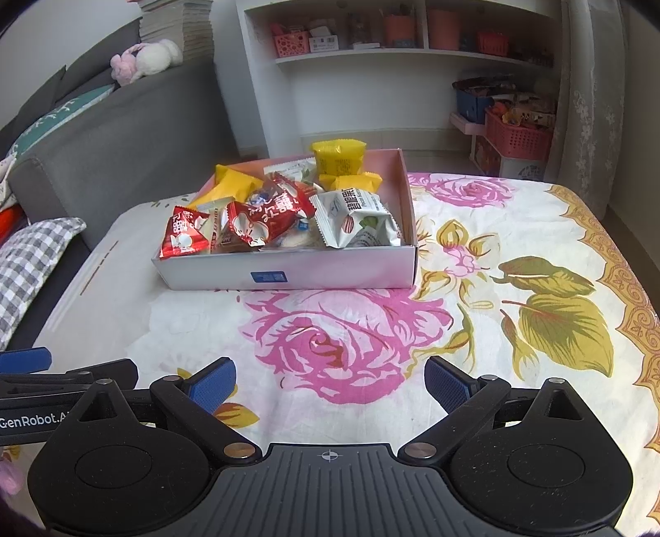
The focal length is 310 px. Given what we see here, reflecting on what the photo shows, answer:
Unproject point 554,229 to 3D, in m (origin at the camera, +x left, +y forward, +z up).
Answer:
(-0.264, 0.292, 0.050)

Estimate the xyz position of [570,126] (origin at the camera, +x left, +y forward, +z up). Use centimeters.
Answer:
(-59.7, 53.8, 36.7)

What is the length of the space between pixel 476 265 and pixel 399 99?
1018mm

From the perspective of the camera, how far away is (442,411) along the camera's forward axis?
7.02 inches

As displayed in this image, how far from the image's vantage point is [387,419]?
0.593 ft

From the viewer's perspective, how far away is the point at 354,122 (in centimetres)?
112.9

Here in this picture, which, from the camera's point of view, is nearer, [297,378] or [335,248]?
[297,378]

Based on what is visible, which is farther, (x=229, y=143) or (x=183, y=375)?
(x=229, y=143)

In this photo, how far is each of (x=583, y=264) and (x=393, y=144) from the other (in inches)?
41.34

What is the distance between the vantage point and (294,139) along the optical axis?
42.11 inches

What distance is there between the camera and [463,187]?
365mm

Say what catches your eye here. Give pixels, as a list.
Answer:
- sheer curtain (587,103)

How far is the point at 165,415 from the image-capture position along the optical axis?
7.0 cm

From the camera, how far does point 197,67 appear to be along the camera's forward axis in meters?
0.781

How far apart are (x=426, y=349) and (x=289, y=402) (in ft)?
0.348

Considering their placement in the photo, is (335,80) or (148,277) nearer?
(148,277)

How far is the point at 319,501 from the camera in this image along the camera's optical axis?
0.136 ft

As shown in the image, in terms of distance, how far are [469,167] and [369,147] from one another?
1.332ft
